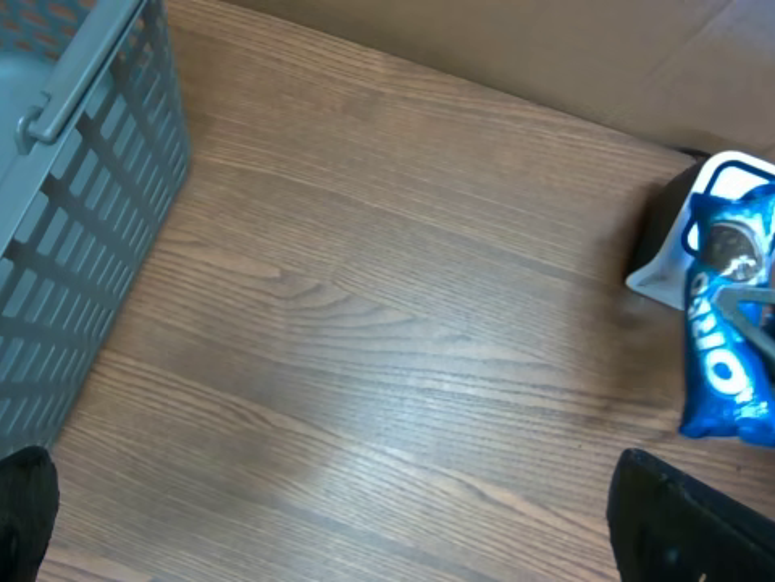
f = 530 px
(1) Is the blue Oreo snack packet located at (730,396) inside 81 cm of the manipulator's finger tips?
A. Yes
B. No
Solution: A. Yes
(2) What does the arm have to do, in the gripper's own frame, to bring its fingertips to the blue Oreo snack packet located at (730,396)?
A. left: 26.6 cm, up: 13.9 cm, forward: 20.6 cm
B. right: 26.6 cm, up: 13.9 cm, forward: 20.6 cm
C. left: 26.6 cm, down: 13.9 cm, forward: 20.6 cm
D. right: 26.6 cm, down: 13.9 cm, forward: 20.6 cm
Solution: D. right: 26.6 cm, down: 13.9 cm, forward: 20.6 cm
